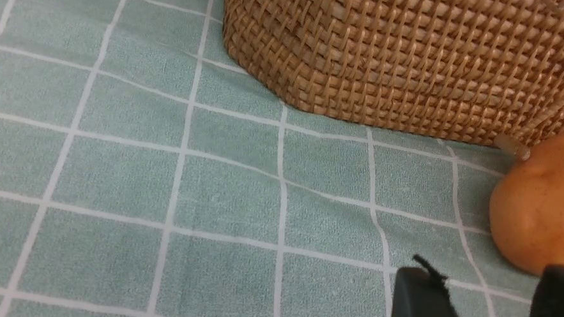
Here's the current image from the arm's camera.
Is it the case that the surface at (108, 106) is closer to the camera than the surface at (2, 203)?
Nope.
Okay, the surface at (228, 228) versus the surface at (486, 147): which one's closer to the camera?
surface at (228, 228)
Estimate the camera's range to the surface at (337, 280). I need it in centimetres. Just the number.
24.2
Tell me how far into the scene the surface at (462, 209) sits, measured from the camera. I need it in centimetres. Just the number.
29.9
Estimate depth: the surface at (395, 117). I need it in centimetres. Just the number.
31.5
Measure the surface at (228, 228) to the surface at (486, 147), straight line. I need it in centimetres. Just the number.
17.6
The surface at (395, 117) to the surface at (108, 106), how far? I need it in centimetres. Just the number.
15.0
